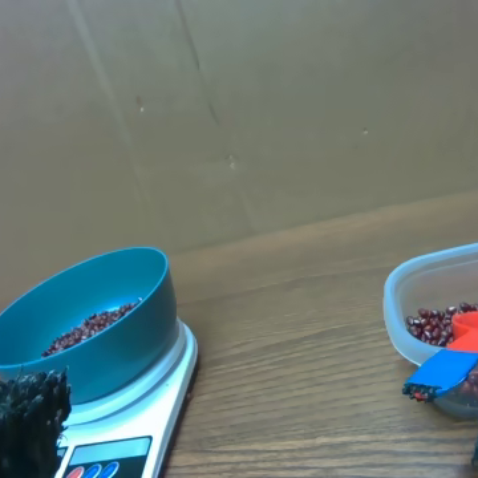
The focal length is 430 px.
As seen by the hand camera, should the hand move up or down to line up on the scale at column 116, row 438?
That's a move down.
Are the gripper fingertips closer than 20 cm to the bowl at column 125, row 276?
No.
My fingers vs the scale: how far apart, left to right? A rough figure will do.
Something like 13 cm to the left.
After going 23 cm forward, am I still short of the scale?
No.
